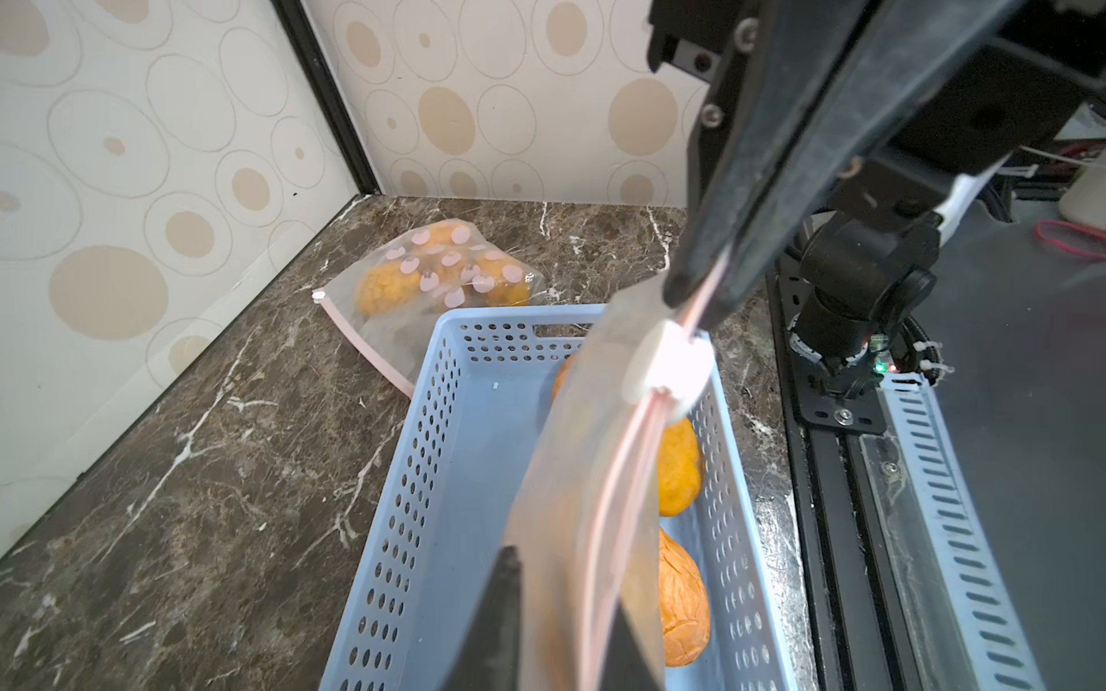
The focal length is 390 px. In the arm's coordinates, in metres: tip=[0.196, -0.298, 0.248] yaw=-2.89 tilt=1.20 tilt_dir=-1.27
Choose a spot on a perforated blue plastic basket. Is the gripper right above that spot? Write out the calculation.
Perforated blue plastic basket: at (478, 411)
Where the gripper would land: (591, 662)
Error right in the picture ≈ -0.105 m
Error up in the picture ≈ 0.199 m
Picture right, in the arm's axes = (cos(yaw), sin(yaw)) = (cos(-2.89), sin(-2.89)) = (-0.969, -0.249)
Picture up, in the arm's axes = (-sin(yaw), cos(yaw)) = (0.249, -0.969)
Move = error right * picture right + error up * picture up = -0.105 * (-0.969, -0.249) + 0.199 * (0.249, -0.969) = (0.151, -0.167) m
Target = tip + move = (0.196, -0.298) + (0.151, -0.167) = (0.347, -0.465) m
Distance to move = sqrt(0.151^2 + (-0.167)^2) = 0.225 m
Lined up (within 0.02 m)? 0.225 >= 0.02, so no
